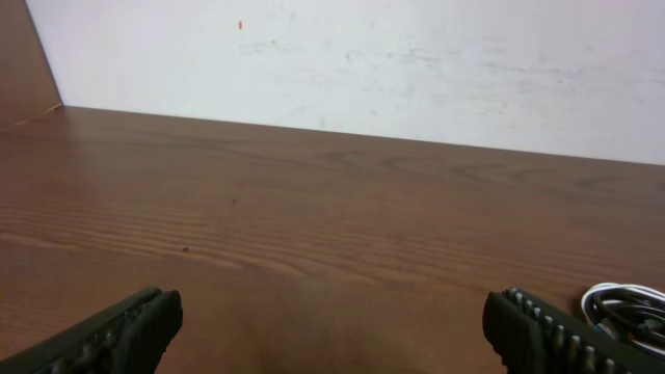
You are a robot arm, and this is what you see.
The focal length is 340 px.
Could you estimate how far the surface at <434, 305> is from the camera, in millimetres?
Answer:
303 mm
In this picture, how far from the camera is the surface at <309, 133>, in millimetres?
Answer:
607 mm
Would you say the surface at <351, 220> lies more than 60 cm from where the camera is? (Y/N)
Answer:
N
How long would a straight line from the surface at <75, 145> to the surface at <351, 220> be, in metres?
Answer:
0.439 m
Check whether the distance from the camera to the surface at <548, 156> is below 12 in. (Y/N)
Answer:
N
